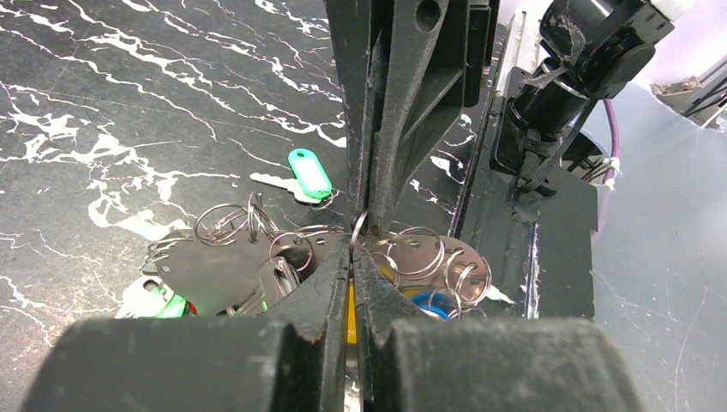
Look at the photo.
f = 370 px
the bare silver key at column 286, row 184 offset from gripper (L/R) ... left: 4.9 centimetres
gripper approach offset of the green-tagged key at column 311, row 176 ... 11.3 centimetres
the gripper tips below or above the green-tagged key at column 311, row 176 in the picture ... below
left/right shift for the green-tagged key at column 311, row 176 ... left: 3.1 centimetres
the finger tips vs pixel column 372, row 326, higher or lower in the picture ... higher
